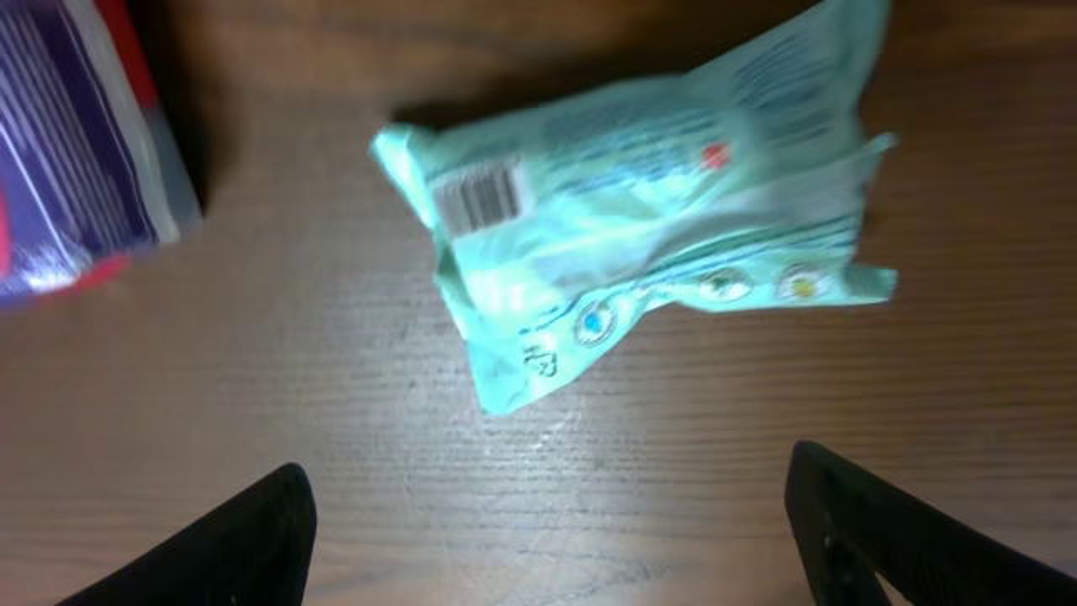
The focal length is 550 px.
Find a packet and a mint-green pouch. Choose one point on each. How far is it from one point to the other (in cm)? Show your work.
Packet: pixel (98, 202), depth ≈ 11.7 cm
Mint-green pouch: pixel (657, 192), depth ≈ 12.7 cm
Difference in the image plane ≈ 12.3 cm
Depth difference = 12.7 - 11.7 = 1.0 cm
Straight-line distance = √(difference in the image plane² + depth difference²) = √(12.3² + 1.0²) = 12.3 cm
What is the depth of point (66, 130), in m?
0.11
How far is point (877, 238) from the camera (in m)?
0.16
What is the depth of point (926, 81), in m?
0.15
